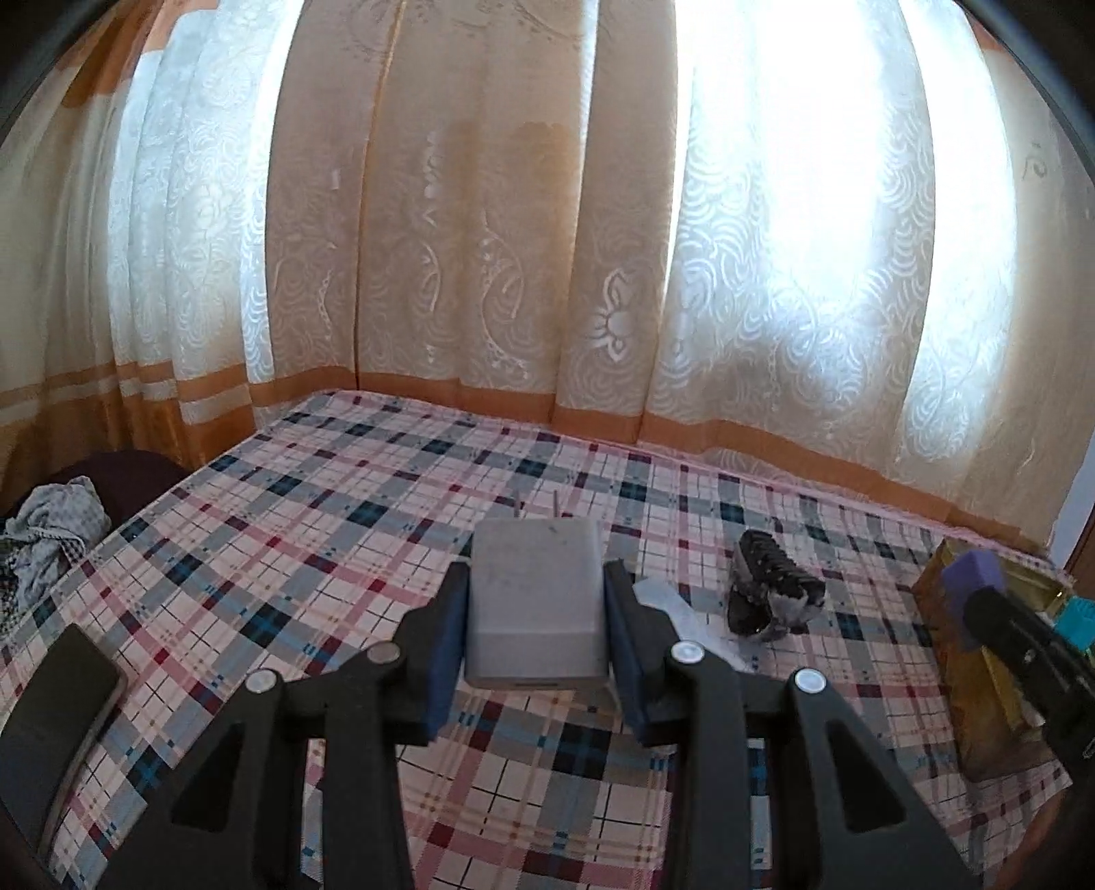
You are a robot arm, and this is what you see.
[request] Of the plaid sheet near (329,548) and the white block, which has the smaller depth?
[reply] the white block
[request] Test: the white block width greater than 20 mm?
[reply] yes
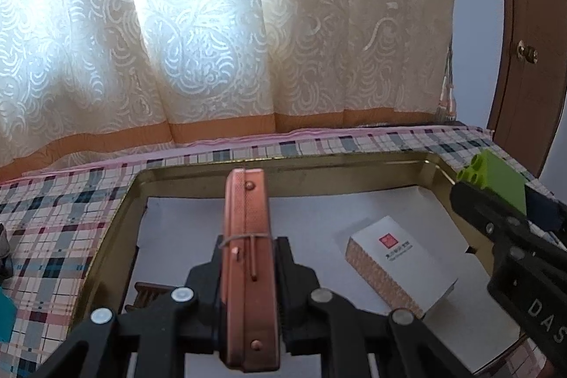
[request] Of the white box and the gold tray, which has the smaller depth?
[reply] the white box
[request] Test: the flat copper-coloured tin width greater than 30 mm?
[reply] no
